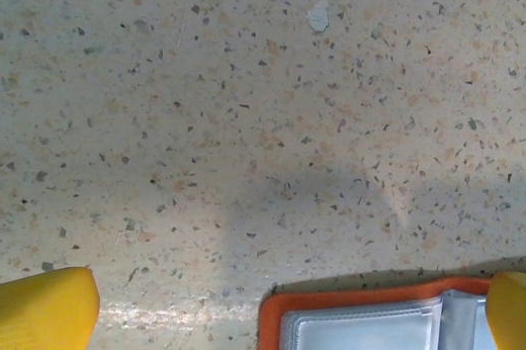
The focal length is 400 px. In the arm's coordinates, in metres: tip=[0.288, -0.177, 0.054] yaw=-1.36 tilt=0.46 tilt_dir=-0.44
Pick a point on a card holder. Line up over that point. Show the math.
Card holder: pixel (356, 344)
Spot straight below the gripper: (254, 232)
Gap right in the image ≈ 0.034 m
Gap up in the image ≈ -0.040 m
Image right, in the arm's axes = (cos(yaw), sin(yaw)) = (cos(-1.36), sin(-1.36)) = (0.209, -0.978)
Image up, in the arm's axes = (-sin(yaw), cos(yaw)) = (0.978, 0.209)
Move = gap right × image right + gap up × image up = 0.034 × (0.209, -0.978) + (-0.040) × (0.978, 0.209) = (-0.032, -0.042) m
New position = tip + move = (0.288, -0.177) + (-0.032, -0.042) = (0.256, -0.219) m
Length of the move = √((-0.032)² + (-0.042)²) = 0.053 m
Already lined up (within 0.02 m)? 0.053 ≥ 0.02, so no
